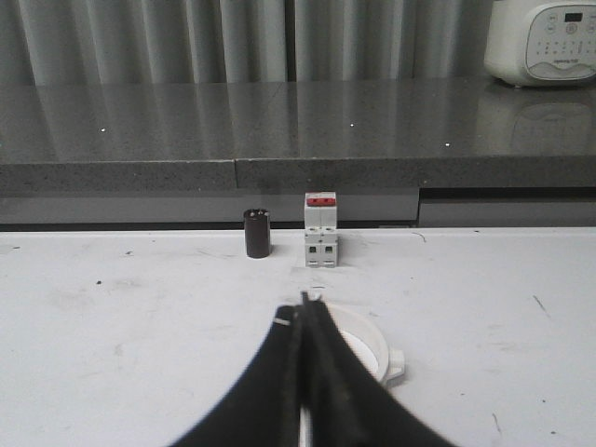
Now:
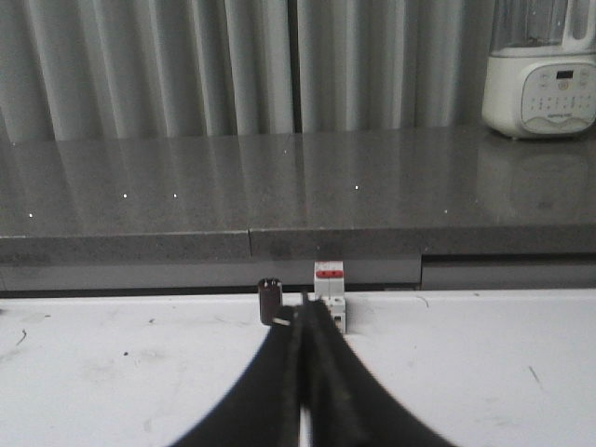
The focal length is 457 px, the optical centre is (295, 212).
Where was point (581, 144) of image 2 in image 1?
[587, 93]
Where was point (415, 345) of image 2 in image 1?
[411, 276]
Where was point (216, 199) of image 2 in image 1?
[201, 134]
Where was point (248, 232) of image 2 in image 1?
[234, 161]
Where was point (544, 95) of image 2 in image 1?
[550, 39]
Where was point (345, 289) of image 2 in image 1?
[338, 224]
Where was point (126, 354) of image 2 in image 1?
[99, 283]
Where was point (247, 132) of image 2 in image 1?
[237, 81]
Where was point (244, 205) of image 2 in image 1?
[231, 138]
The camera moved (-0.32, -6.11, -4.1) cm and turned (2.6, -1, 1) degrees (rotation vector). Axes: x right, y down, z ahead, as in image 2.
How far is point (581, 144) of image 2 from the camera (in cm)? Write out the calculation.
Match in image 1: (587, 93)
Lens distortion: small
Corrected for the turn = (587, 93) rotated by (-2.6, 1, -1) degrees = (593, 109)
Parallax in y = 109 - 144 = -35 px
Pixels from centre = 109 - 212 = -103 px
Depth = (focal length × move down - pixels from centre × move ahead) / parallax = (457 × (-6.11) - (-103) × (-4.1)) / (-35) = (-2792.27 - 422.3) / (-35) = -3214.57 / (-35) = 91.8 cm
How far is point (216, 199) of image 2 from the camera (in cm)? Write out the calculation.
Match in image 1: (201, 134)
Lens distortion: small
Corrected for the turn = (201, 134) rotated by (-2.6, 1, -1) degrees = (209, 157)
Parallax in y = 157 - 199 = -42 px
Pixels from centre = 157 - 212 = -55 px
Depth = (focal length × move down - pixels from centre × move ahead) / parallax = (457 × (-6.11) - (-55) × (-4.1)) / (-42) = (-2792.27 - 225.5) / (-42) = -3017.77 / (-42) = 71.9 cm
